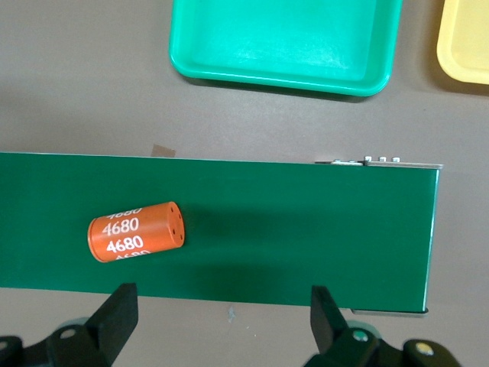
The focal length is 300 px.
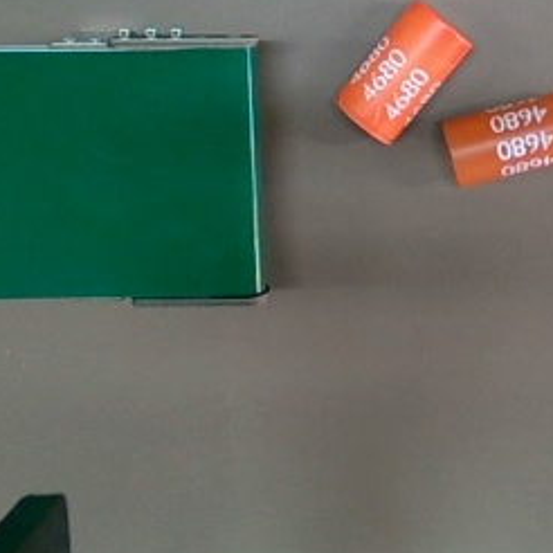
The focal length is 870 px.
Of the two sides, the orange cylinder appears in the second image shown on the right.
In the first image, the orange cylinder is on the left.
